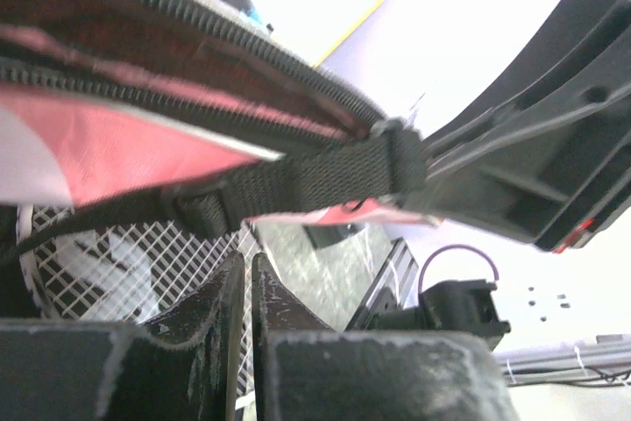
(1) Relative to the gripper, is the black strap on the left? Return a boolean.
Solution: False
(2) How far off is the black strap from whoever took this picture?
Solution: 4.5 inches.
